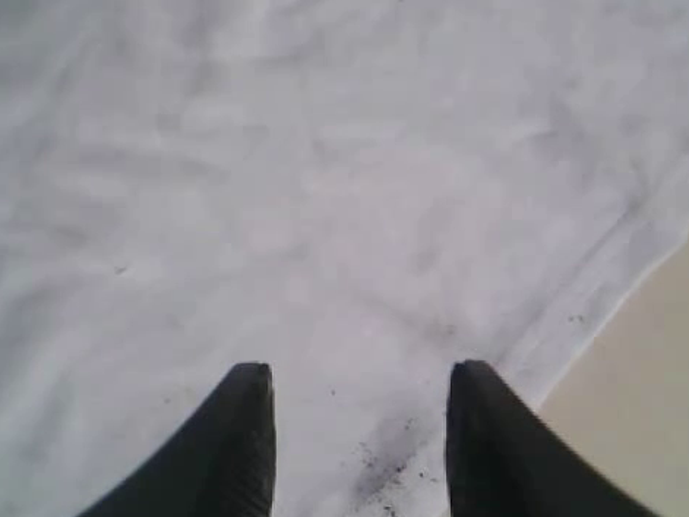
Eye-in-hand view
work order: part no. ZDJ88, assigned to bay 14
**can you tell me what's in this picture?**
two dark gripper fingers are over a wrinkled whitish cloth with dark specks and smudges on it, and a plain tan surface shows at the lower right.

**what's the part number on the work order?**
ZDJ88

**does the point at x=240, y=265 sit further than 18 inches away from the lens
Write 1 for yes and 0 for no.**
0

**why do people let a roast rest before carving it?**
so it keeps its juices

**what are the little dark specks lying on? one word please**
cloth

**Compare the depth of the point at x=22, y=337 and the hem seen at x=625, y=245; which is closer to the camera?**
point at x=22, y=337

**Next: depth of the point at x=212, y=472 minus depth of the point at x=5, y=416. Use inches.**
-4.7

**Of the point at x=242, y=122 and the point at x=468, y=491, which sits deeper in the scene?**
point at x=242, y=122

